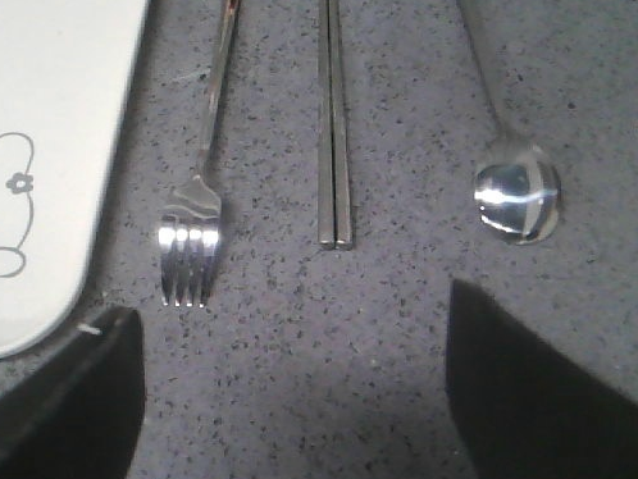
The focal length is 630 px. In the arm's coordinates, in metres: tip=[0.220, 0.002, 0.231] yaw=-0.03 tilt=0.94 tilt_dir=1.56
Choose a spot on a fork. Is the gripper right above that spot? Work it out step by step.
Fork: pixel (190, 226)
Where the gripper would land: (315, 463)
Error right in the picture ≈ -0.050 m
Error up in the picture ≈ 0.094 m
Picture right, in the arm's axes = (cos(yaw), sin(yaw)) = (cos(-0.03), sin(-0.03)) = (1.000, -0.030)
Picture up, in the arm's axes = (-sin(yaw), cos(yaw)) = (0.030, 1.000)
Move = error right · picture right + error up · picture up = -0.050 · (1.000, -0.030) + 0.094 · (0.030, 1.000) = (-0.047, 0.096) m
Goal = tip + move = (0.220, 0.002) + (-0.047, 0.096) = (0.173, 0.098) m
Distance to move = √((-0.047)² + 0.096²) = 0.107 m
Lined up (within 0.02 m)? 0.107 ≥ 0.02, so no
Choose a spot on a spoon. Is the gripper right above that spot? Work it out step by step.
Spoon: pixel (516, 187)
Where the gripper would land: (315, 463)
Error right in the picture ≈ 0.093 m
Error up in the picture ≈ 0.110 m
Picture right, in the arm's axes = (cos(yaw), sin(yaw)) = (cos(-0.03), sin(-0.03)) = (1.000, -0.030)
Picture up, in the arm's axes = (-sin(yaw), cos(yaw)) = (0.030, 1.000)
Move = error right · picture right + error up · picture up = 0.093 · (1.000, -0.030) + 0.110 · (0.030, 1.000) = (0.096, 0.107) m
Goal = tip + move = (0.220, 0.002) + (0.096, 0.107) = (0.316, 0.109) m
Distance to move = √(0.096² + 0.107²) = 0.144 m
Lined up (within 0.02 m)? 0.144 ≥ 0.02, so no
